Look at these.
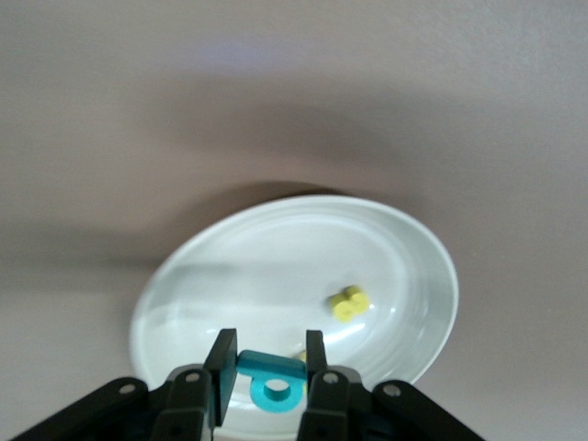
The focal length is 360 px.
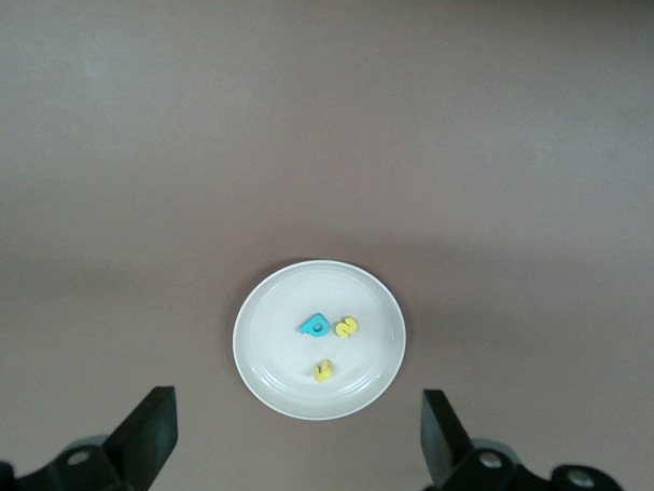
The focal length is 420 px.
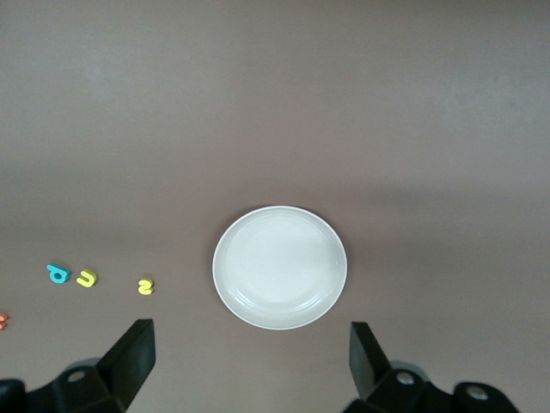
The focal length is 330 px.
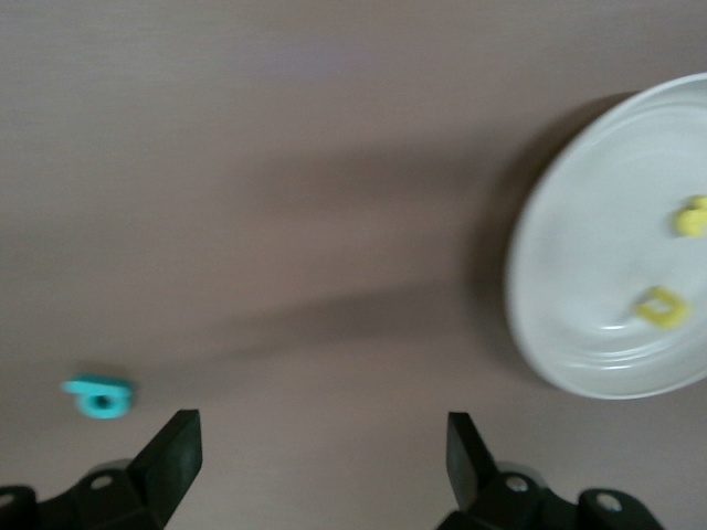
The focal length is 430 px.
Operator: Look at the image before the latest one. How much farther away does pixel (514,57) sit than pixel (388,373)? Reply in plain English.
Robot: Relative to the camera, pixel (514,57) is deeper than pixel (388,373) by 13.2 inches.
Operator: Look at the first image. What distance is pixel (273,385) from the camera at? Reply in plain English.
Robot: The range from the camera to pixel (273,385) is 6.4 inches.
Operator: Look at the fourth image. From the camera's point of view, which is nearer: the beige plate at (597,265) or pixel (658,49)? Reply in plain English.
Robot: Checking the beige plate at (597,265) against pixel (658,49), the one with less depth is pixel (658,49).
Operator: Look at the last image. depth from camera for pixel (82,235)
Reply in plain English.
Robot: Pixel (82,235) sits 8.7 inches from the camera.
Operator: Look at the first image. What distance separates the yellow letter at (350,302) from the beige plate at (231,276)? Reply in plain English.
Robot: The distance separating the yellow letter at (350,302) and the beige plate at (231,276) is roughly 3.1 inches.
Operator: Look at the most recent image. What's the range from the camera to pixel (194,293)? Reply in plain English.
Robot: Along the camera's viewing axis, pixel (194,293) is 9.5 inches out.
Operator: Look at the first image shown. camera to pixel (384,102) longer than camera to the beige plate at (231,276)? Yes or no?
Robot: no
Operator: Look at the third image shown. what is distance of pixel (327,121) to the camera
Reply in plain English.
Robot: From where the picture was taken, pixel (327,121) is about 18.2 inches away.
